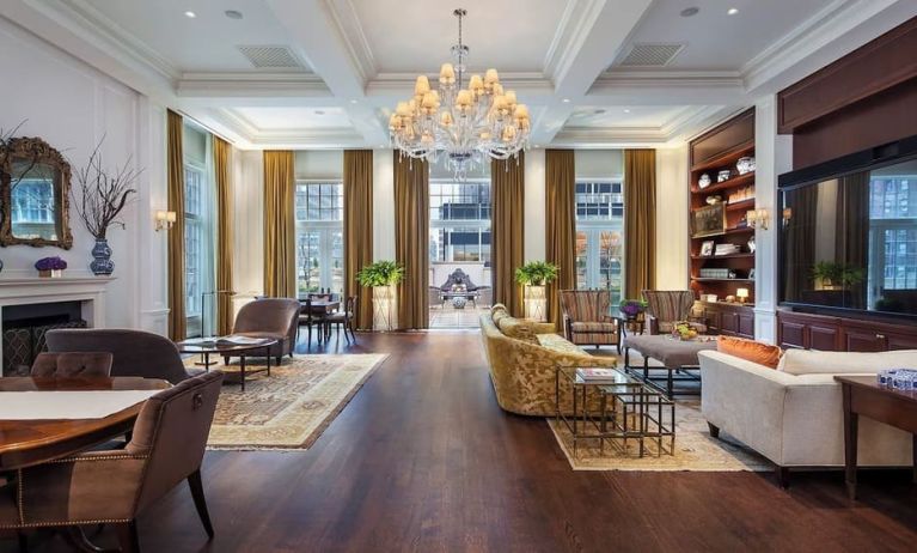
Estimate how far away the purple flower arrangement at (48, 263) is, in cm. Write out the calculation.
Edges: (34, 264), (67, 263)
Actual span ≈ 34.5 cm
Span in pixels = √((67 - 34)² + (264 - 263)²) = 33 px
Focal length ≈ 480 px
Depth = focal length × actual span / span in pixels = 480 × 34.5 / 33 = 501.8 cm
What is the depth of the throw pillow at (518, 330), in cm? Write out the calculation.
Edges: (496, 323), (536, 332)
Actual span ≈ 39.5 cm
Span in pixels = √((536 - 496)² + (332 - 323)²) = 41 px
Depth = focal length × actual span / span in pixels = 480 × 39.5 / 41 = 462.4 cm
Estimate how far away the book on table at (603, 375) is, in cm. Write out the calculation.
Edges: (575, 374), (622, 376)
Actual span ≈ 36.0 cm
Span in pixels = √((622 - 575)² + (376 - 374)²) = 47 px
Depth = focal length × actual span / span in pixels = 480 × 36.0 / 47 = 367.7 cm
